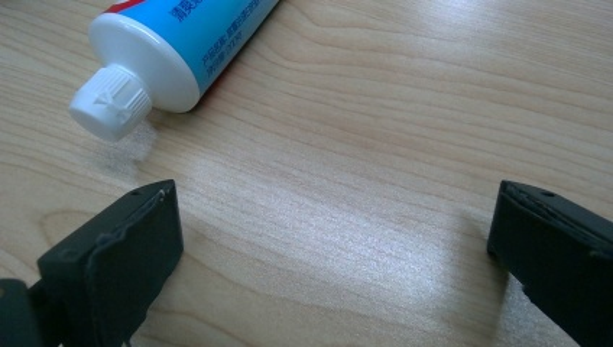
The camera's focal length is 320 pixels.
depth to the toothpaste cap: 90 mm
